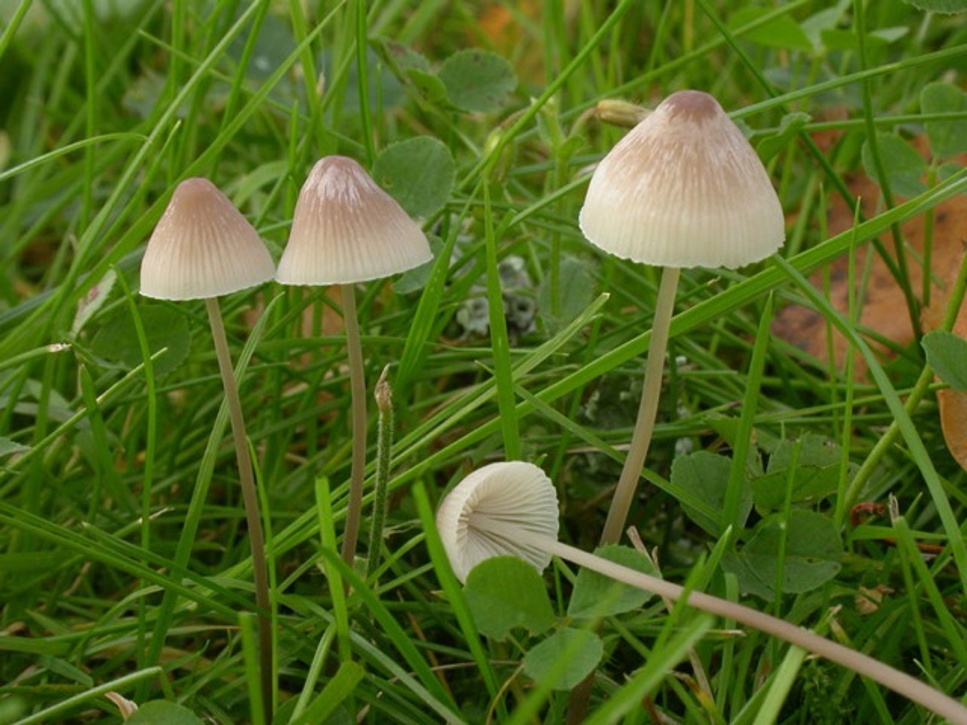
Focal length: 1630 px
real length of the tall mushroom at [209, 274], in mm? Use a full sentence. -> Judging from the image, the tall mushroom at [209, 274] is about 53 mm long.
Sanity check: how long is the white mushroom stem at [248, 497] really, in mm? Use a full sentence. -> Physically, the white mushroom stem at [248, 497] is about 43 mm in length.
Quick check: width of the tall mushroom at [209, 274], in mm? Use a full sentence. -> The width across the tall mushroom at [209, 274] works out to 13 mm.
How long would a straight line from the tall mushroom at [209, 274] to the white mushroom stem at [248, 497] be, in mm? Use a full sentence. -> The straight-line distance between the tall mushroom at [209, 274] and the white mushroom stem at [248, 497] is 24 mm.
